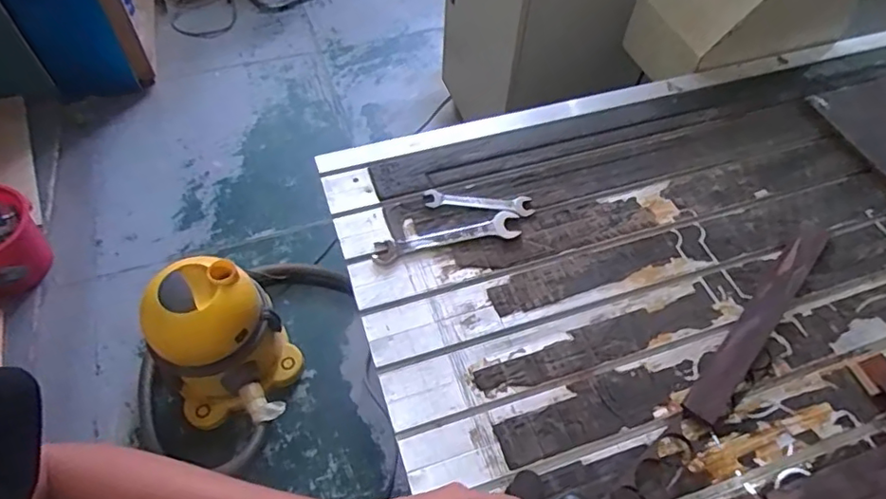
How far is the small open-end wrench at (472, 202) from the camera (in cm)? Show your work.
Edge pixels: (423, 201), (533, 209)
True span parallel to the image plane ≈ 19.7 cm
Span in the image = √((533 − 423)² + (209 − 201)²) = 110 px
Focal length ≈ 560 px
Depth = focal length × true span ÷ span in the image = 560 × 19.7 ÷ 110 = 100.3 cm
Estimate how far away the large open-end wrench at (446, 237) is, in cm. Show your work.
Edge pixels: (374, 248), (518, 217)
True span parallel to the image plane ≈ 25.1 cm
Span in the image = √((518 − 374)² + (248 − 217)²) = 147 px
Depth = focal length × true span ÷ span in the image = 560 × 25.1 ÷ 147 = 95.6 cm
